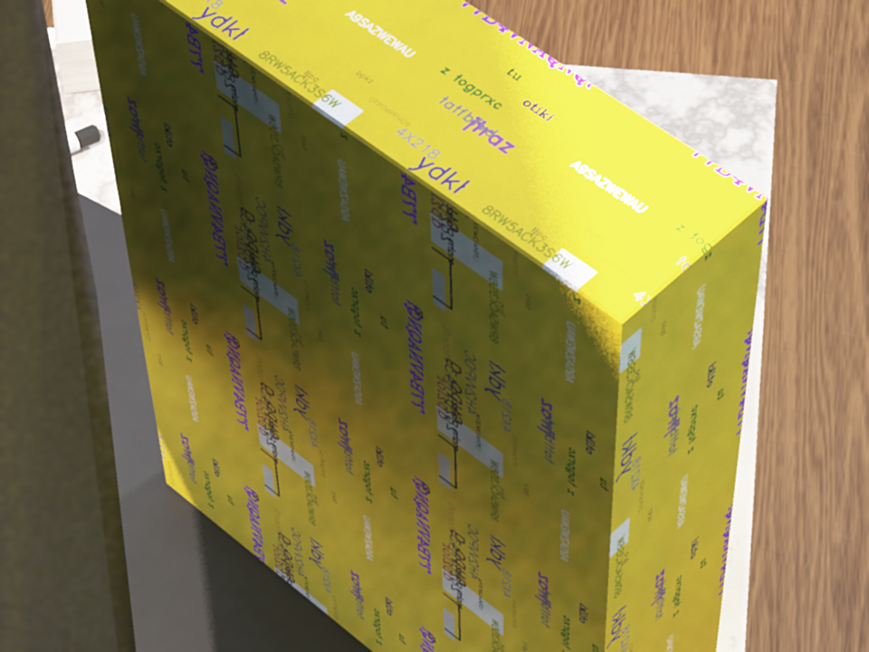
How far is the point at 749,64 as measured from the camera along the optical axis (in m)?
2.140

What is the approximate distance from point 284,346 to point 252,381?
1.51 inches

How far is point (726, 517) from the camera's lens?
0.805 m

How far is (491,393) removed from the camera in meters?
0.743

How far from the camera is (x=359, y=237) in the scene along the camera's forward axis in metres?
0.745

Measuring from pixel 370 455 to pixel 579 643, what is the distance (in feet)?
0.292

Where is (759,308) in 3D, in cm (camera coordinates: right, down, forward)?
(12.5, -0.7, 102.1)

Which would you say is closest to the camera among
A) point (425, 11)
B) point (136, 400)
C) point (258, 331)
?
point (425, 11)

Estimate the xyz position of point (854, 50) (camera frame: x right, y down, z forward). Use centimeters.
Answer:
(34.1, -22.4, 214.8)

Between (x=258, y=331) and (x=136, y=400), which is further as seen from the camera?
(x=136, y=400)

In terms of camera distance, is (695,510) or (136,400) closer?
(695,510)

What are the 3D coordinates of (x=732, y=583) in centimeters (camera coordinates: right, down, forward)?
(10.6, 9.2, 94.1)

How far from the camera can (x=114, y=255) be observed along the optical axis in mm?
1041

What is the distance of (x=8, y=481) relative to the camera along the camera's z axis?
16.30 inches

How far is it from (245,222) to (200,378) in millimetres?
110

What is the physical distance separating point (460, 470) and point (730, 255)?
12.9cm

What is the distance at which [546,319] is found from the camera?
0.696 metres

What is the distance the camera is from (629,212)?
2.271 ft

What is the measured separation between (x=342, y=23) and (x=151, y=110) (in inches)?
3.26

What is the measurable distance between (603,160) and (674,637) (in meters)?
0.191

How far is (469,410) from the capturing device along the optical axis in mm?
759

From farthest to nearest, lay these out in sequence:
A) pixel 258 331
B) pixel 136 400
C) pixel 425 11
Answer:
pixel 136 400
pixel 258 331
pixel 425 11
